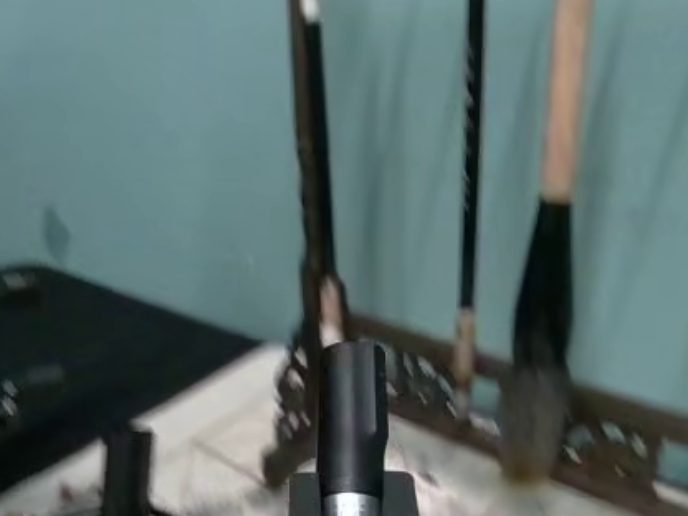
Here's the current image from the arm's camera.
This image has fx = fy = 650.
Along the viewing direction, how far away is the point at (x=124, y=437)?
Around 22.8 centimetres
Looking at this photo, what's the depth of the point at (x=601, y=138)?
Around 37.1 centimetres
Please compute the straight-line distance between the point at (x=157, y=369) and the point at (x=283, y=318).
Around 12.9 centimetres
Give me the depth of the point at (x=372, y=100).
Around 44.8 centimetres
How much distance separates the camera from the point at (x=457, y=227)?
Around 44.3 centimetres
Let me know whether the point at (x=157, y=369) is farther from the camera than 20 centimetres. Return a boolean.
True
